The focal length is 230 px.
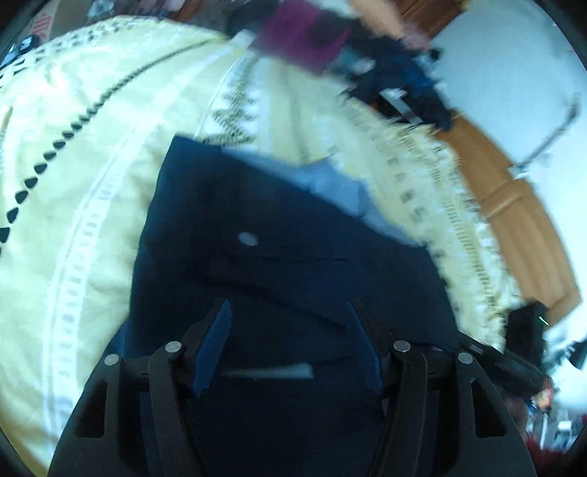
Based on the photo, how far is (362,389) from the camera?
0.173 metres

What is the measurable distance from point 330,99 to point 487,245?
2.953 ft

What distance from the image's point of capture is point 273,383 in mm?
142

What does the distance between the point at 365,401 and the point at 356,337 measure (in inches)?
5.37

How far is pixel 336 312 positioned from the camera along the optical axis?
0.217 meters

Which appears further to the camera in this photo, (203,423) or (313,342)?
(313,342)

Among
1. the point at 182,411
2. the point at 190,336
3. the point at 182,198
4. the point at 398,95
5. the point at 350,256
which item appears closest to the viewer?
the point at 182,411

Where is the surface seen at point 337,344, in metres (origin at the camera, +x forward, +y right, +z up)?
(0.193, 0.041, -0.098)

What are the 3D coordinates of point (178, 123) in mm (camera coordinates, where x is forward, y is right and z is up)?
(242, -148, 151)

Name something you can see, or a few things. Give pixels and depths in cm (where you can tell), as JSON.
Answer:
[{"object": "yellow patterned bedspread", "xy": [88, 181]}, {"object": "pale button", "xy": [247, 239], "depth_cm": 20.5}, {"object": "wooden headboard", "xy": [515, 189]}, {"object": "dark navy garment", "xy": [292, 256], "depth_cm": 22.6}]

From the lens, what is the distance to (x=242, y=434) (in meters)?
0.106

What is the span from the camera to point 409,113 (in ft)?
3.865

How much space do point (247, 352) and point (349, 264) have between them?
16.5 centimetres

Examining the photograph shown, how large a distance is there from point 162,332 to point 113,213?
0.335 feet

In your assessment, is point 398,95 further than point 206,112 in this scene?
Yes

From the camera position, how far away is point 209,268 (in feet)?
0.551

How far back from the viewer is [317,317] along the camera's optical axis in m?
0.200

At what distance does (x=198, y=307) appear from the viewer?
0.474ft
